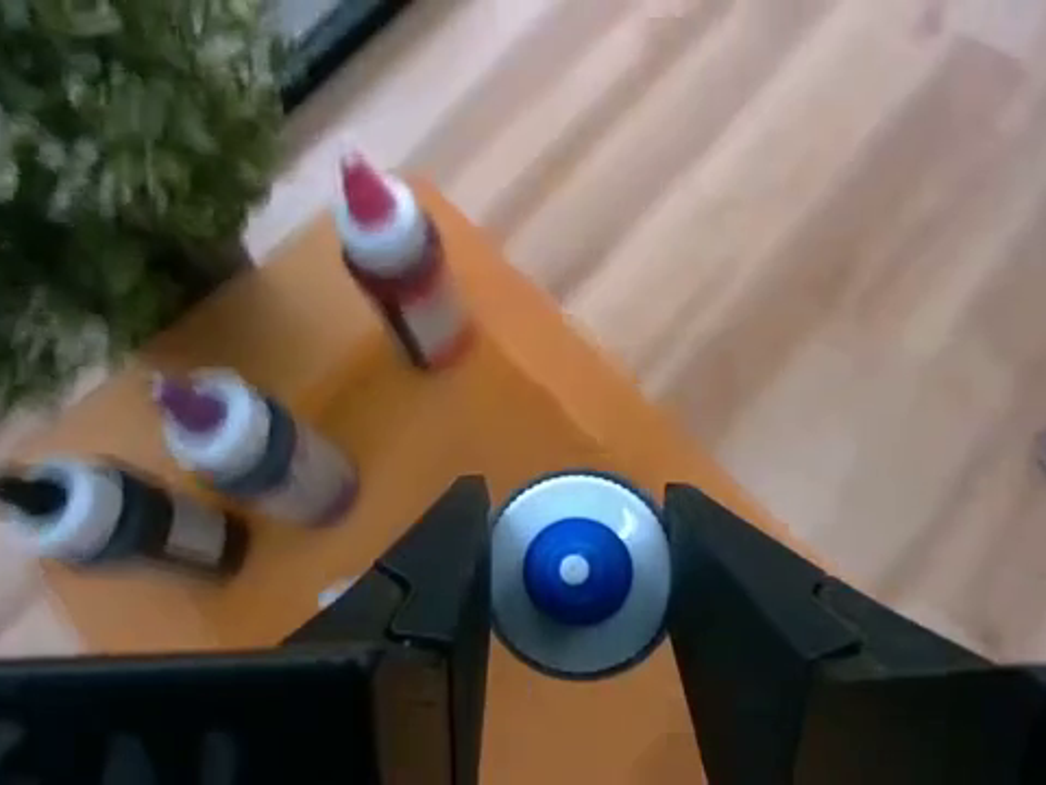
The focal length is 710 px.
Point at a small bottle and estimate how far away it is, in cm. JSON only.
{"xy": [393, 254], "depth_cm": 22.9}
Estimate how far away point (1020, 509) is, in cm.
27.1
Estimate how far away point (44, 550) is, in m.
0.205
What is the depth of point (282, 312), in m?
0.327
